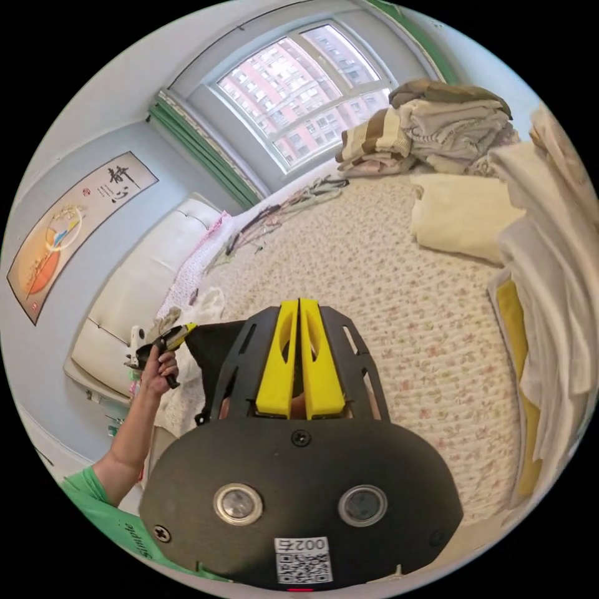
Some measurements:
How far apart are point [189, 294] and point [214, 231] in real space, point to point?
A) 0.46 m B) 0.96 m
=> B
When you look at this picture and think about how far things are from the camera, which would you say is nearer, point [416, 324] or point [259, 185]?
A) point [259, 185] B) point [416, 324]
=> B
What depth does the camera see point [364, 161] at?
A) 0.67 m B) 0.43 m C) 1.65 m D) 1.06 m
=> A
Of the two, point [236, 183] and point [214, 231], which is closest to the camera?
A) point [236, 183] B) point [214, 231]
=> B
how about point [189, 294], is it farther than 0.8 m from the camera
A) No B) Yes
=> B
